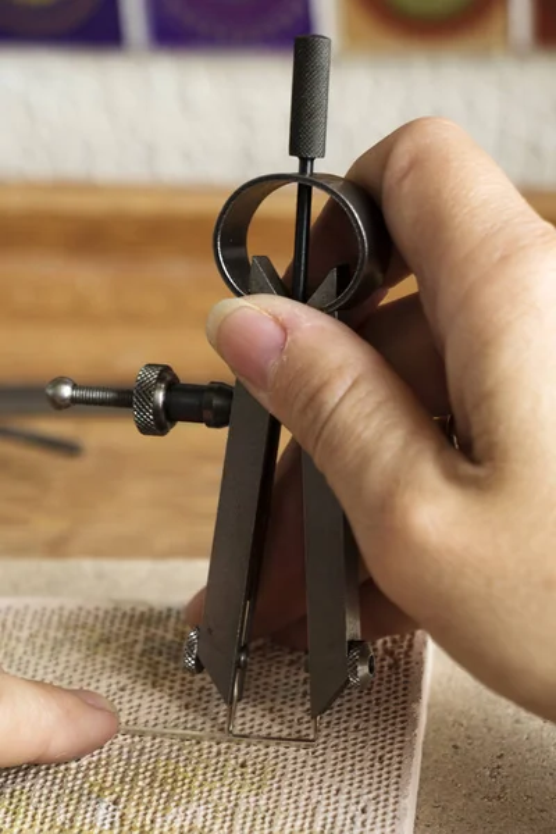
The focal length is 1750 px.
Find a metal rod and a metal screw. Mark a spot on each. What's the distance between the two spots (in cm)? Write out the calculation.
Metal rod: pixel (302, 234), depth ≈ 30.8 cm
Metal screw: pixel (86, 395), depth ≈ 31.6 cm
Gap in the image plane ≈ 4.8 cm
Depth gap = 31.6 − 30.8 = 0.8 cm
Straight-line distance = √(gap in the image plane² + depth gap²) = √(4.8² + 0.8²) = 4.9 cm
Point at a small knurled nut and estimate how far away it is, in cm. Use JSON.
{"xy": [153, 399], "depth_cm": 31.0}
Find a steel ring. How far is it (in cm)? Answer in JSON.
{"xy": [342, 199], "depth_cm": 29.8}
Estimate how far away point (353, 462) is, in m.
0.283
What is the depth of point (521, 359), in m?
0.274
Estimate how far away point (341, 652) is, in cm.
31.5
